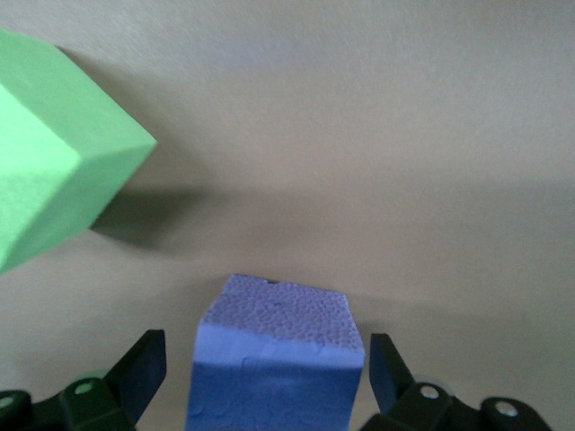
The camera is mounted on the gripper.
Sorting the purple block seen at x=280, y=355 and the green block seen at x=73, y=147 by pixel x in descending order, which comes first, the purple block seen at x=280, y=355 or the green block seen at x=73, y=147?
a) the purple block b) the green block
Answer: a
To start with the rightmost of the two items in the image, which should the arm pick up, the purple block seen at x=280, y=355 or the green block seen at x=73, y=147?
a) the purple block b) the green block
Answer: a
If y grows downward from the top of the photo, does the purple block seen at x=280, y=355 have a smaller y than the green block seen at x=73, y=147?
a) no b) yes
Answer: a
